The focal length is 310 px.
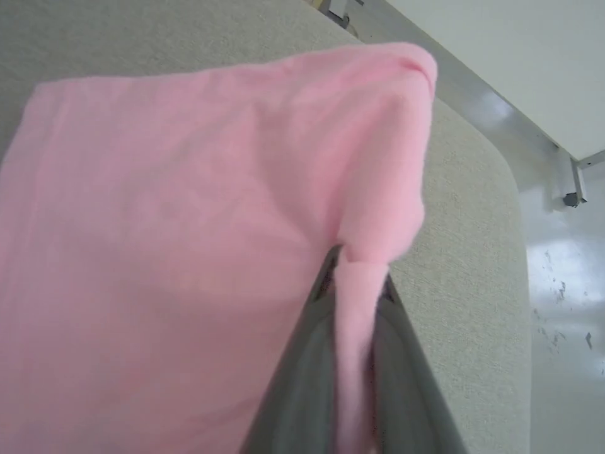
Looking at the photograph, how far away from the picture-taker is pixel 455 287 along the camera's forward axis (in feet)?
0.82

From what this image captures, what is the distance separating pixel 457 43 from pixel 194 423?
1.09 m

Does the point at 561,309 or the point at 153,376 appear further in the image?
the point at 561,309

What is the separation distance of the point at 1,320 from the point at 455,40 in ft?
3.61

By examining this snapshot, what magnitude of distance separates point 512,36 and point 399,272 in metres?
0.96

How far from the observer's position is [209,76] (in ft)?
0.52

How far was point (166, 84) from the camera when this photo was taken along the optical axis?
160 mm

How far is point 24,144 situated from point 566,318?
1297mm

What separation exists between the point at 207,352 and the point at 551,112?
4.265ft

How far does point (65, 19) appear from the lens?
6.87 inches

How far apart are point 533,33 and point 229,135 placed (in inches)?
41.17

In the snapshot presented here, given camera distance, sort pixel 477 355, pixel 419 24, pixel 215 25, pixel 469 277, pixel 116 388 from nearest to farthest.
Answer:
pixel 116 388 → pixel 215 25 → pixel 477 355 → pixel 469 277 → pixel 419 24

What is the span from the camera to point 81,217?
13.7cm

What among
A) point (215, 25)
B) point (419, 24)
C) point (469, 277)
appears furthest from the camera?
point (419, 24)

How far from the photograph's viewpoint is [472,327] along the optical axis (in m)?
0.25

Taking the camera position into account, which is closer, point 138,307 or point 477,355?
point 138,307

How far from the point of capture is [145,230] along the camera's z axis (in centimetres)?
13.8

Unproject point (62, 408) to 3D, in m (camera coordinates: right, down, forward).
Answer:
(-0.088, 0.066, 0.121)

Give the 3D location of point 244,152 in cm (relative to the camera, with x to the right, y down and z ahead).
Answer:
(-2.5, -3.3, 14.2)

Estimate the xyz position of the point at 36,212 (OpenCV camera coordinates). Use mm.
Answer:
(-105, -6, 134)

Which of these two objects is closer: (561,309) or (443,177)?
(443,177)

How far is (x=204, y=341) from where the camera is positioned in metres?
0.13

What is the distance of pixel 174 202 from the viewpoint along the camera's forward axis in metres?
0.14
